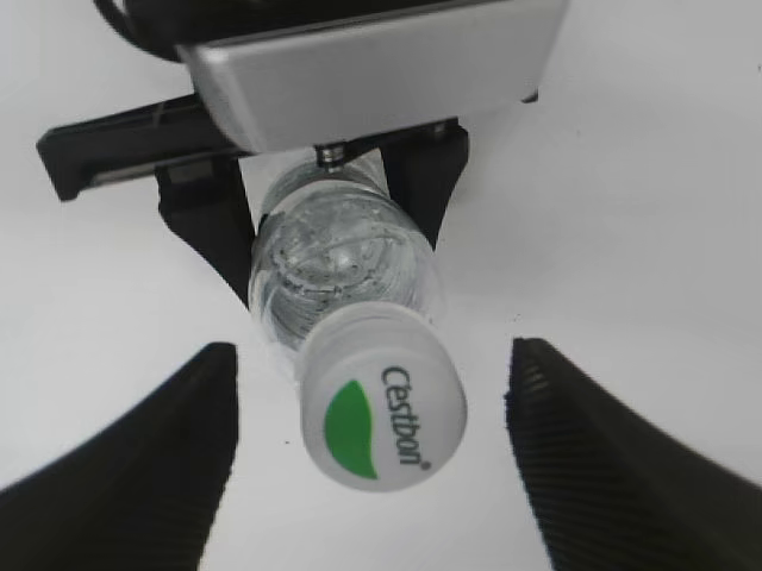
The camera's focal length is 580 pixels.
in-hand camera vertical offset from the tool axis to the white cap at pixel (376, 375): up by 1.3 centimeters
fingertip-to-green label at pixel (350, 415) lateral offset: left by 0.5 centimeters
end effector to the bottle at pixel (345, 294) axial: 3.1 centimeters
hand lateral shift for the bottle at pixel (345, 294): left by 0.8 centimeters
distance from camera to the white cap at pixel (376, 375): 10.3 centimeters
